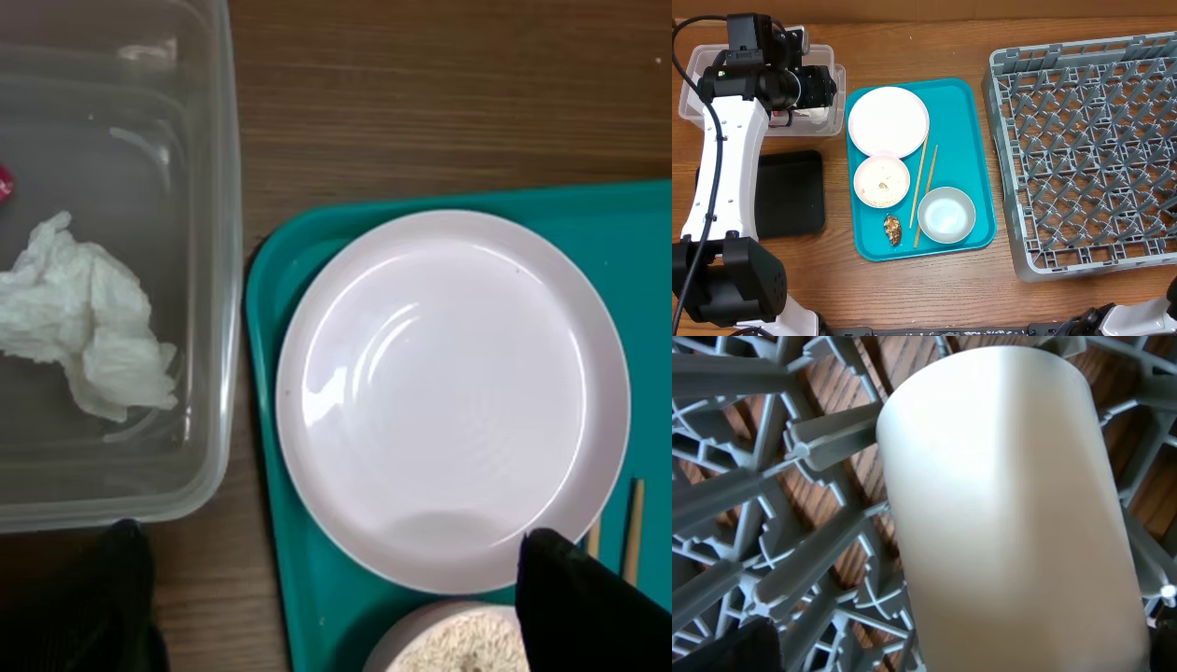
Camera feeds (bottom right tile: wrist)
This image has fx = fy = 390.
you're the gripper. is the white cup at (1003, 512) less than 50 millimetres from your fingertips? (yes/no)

Yes

